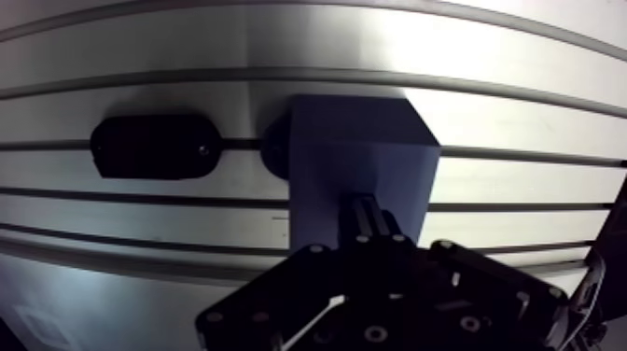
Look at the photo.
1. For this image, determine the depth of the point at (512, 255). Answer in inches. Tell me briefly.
The point at (512, 255) sits 11.8 in from the camera.
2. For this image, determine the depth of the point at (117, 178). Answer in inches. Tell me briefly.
The point at (117, 178) sits 9.4 in from the camera.
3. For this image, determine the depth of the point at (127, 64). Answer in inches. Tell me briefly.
The point at (127, 64) sits 8.4 in from the camera.
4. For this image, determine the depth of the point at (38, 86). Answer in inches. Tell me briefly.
The point at (38, 86) sits 8.9 in from the camera.
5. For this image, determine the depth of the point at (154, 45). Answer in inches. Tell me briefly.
The point at (154, 45) sits 8.1 in from the camera.
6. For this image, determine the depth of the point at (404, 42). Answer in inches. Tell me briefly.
The point at (404, 42) sits 8.0 in from the camera.
